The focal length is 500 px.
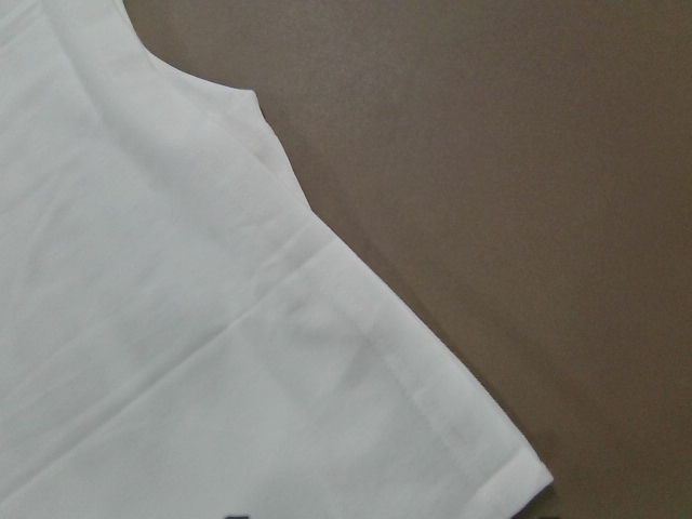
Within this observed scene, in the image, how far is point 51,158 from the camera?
0.856 feet

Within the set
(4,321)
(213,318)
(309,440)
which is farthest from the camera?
(4,321)

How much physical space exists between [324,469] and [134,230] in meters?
0.14

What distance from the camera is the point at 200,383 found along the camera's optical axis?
0.715ft

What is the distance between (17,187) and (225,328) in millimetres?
142

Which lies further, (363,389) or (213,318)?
(213,318)

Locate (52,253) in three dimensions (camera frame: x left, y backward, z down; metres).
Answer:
(0.148, -0.251, -0.002)

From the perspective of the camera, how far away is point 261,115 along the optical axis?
24.4 centimetres

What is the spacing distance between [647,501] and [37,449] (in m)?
0.25

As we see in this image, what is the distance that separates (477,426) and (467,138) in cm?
12.1

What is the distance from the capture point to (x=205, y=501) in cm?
20.5

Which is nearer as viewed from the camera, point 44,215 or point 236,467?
point 236,467

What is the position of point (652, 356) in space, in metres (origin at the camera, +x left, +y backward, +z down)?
(-0.113, -0.186, 0.037)

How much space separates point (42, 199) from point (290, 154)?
0.13 meters

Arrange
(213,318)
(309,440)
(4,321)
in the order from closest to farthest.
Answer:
(309,440), (213,318), (4,321)

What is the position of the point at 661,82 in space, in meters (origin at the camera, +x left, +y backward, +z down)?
(-0.132, -0.210, -0.074)

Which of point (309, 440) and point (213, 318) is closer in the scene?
point (309, 440)

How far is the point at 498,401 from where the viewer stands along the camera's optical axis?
19.3 centimetres

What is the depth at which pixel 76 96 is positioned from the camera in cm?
26.6

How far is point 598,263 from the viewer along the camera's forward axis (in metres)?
0.20

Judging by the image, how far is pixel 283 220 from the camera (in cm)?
22.8

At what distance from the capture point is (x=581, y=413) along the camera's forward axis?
186mm

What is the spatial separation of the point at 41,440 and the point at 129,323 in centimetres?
6.6
